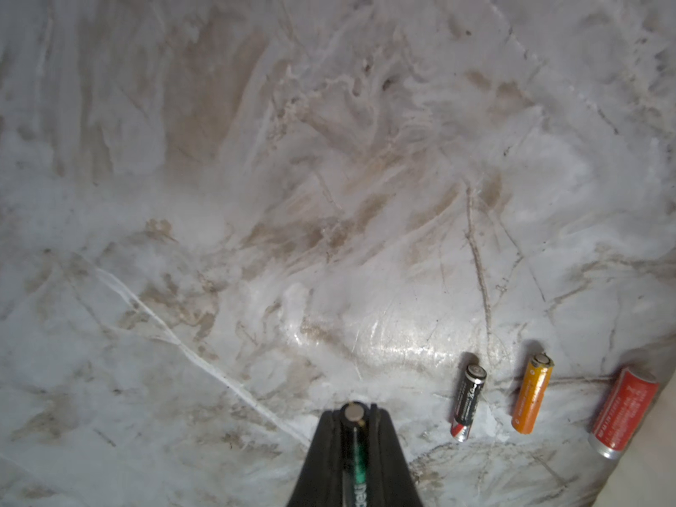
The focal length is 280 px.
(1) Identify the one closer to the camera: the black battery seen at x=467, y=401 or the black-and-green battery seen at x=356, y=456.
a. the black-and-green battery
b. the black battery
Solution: a.
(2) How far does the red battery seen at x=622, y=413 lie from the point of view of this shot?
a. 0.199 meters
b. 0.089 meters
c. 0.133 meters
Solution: c.
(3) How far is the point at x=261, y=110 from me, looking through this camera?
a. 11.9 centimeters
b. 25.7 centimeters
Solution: a.
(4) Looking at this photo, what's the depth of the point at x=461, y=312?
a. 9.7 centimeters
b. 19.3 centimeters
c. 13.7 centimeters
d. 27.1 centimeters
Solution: c.
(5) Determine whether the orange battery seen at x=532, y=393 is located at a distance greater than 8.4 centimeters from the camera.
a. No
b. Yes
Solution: b.
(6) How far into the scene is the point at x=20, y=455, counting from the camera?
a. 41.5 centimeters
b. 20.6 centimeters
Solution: b.
